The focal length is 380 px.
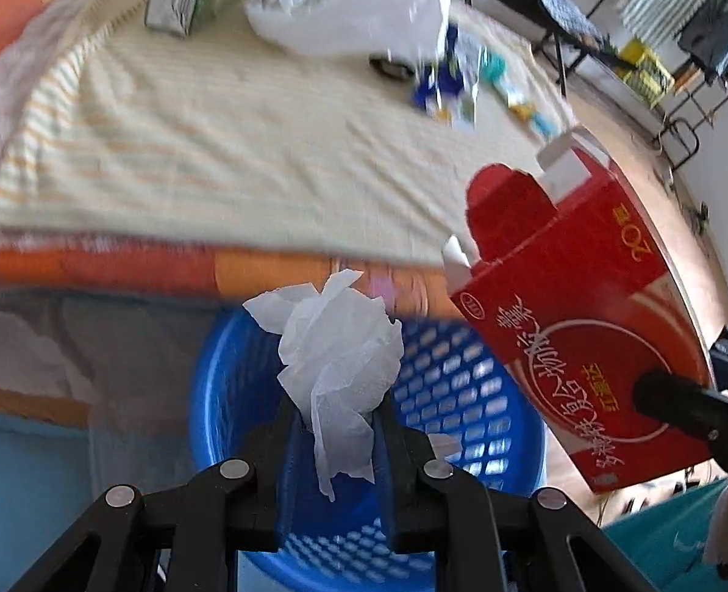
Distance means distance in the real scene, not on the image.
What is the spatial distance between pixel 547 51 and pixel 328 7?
202.4cm

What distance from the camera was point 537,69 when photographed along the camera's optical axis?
0.452 metres

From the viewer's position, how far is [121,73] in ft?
0.544

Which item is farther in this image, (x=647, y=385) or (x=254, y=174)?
(x=254, y=174)

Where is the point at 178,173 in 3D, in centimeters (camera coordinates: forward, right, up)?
(16.2, -9.0, 6.1)

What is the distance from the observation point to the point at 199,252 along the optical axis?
15.6 centimetres

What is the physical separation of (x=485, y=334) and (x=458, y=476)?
68 mm

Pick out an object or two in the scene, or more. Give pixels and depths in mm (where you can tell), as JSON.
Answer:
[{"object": "blue mesh basket", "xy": [461, 381]}, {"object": "crumpled white tissue", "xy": [333, 363], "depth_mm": 96}]

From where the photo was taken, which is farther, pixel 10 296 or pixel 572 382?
pixel 10 296

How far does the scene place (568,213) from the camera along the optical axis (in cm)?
9.9

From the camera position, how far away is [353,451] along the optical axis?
0.094 meters

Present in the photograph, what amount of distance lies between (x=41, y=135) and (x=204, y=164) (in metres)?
0.099

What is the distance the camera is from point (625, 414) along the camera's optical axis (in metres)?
0.117

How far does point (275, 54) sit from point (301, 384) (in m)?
0.237

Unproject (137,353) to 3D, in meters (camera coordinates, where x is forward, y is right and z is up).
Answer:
(0.393, -0.273, -0.069)

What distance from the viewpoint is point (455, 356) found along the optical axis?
0.335 metres

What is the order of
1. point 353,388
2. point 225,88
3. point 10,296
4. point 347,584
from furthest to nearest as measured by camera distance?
point 10,296
point 225,88
point 347,584
point 353,388

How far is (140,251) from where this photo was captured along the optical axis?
0.477ft
